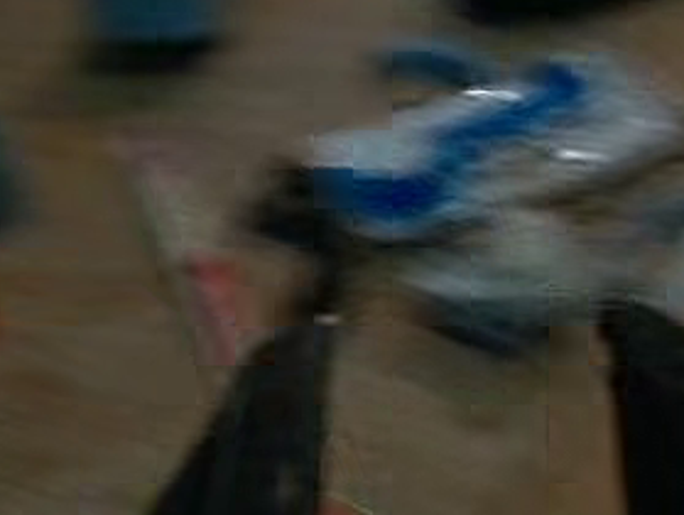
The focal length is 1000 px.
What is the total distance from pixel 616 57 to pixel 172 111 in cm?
14.9

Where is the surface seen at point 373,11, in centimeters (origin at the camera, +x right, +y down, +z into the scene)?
(1.3, -9.6, 38.2)

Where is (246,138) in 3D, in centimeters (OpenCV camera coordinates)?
(-3.1, -3.9, 32.5)

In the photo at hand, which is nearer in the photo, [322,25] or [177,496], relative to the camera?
[177,496]

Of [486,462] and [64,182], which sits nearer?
[486,462]

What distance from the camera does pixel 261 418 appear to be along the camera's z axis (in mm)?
89

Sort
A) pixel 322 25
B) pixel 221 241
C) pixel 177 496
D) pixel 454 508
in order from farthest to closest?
1. pixel 322 25
2. pixel 221 241
3. pixel 454 508
4. pixel 177 496

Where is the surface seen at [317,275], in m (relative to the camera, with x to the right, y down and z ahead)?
(-0.006, 0.005, 0.270)

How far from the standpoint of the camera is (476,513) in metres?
0.218

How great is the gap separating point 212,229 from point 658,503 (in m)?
0.220

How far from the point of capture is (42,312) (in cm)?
27.4

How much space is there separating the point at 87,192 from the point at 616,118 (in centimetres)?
16.3

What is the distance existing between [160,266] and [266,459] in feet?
0.672

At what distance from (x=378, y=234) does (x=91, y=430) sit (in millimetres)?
88

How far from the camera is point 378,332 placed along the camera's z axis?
0.850 feet

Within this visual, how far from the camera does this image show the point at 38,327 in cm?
27.1

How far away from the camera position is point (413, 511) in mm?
220

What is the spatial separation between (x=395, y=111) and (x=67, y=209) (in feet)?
0.358

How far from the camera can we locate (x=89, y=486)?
0.232 metres

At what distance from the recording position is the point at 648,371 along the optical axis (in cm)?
8.8

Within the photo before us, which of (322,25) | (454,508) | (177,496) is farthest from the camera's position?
(322,25)

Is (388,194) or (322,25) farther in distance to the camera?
(322,25)

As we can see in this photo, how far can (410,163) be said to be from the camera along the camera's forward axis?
28.7cm
